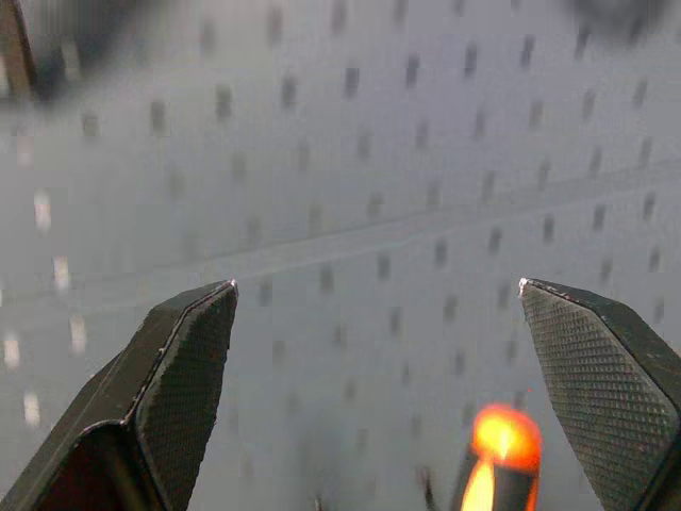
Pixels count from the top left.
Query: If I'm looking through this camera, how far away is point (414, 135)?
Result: 18.0 cm
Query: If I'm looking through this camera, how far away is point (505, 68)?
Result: 18.3 cm
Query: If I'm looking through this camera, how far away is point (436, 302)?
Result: 19.0 cm
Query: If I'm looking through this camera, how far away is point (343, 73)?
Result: 17.0 cm
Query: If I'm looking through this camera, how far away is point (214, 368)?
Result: 8.6 cm
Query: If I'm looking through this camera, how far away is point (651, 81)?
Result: 19.5 cm
